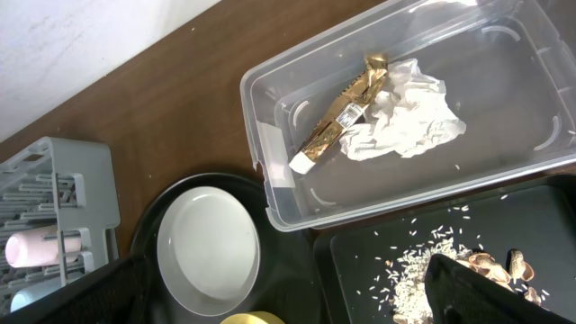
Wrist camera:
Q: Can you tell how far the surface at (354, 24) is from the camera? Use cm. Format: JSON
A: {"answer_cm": 29.8}
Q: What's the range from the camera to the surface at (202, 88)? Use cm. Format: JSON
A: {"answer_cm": 49.6}
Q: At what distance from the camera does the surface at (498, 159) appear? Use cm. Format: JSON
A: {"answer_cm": 31.0}
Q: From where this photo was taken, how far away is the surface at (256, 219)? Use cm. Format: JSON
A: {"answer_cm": 42.2}
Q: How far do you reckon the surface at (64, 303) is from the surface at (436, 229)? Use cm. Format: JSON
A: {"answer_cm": 34.8}
